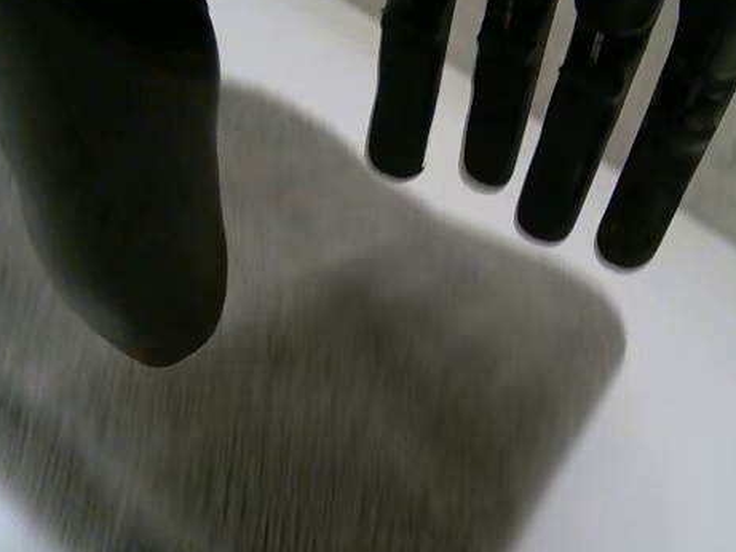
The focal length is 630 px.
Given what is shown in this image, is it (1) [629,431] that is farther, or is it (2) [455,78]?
(2) [455,78]

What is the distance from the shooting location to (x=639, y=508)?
29.7 cm

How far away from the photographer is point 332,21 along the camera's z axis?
68.1 centimetres

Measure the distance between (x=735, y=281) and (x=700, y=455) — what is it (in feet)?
0.80

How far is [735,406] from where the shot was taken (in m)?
0.38

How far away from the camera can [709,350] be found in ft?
1.40

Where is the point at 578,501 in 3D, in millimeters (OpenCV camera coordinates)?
(101, 108, 290)

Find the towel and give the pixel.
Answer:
[308,453]

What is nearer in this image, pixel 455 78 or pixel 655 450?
pixel 655 450

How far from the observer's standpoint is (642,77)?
61.7cm

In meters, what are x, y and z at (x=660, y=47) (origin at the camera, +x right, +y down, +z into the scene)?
(0.285, -0.224, 0.601)

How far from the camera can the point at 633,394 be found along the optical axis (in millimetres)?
362

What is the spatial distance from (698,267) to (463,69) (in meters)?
0.35

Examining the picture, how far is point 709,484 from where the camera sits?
32.4 centimetres

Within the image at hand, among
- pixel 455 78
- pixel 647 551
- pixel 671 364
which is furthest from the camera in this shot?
pixel 455 78

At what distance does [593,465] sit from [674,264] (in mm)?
270

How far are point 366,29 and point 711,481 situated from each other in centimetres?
57.8

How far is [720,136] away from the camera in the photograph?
586 millimetres
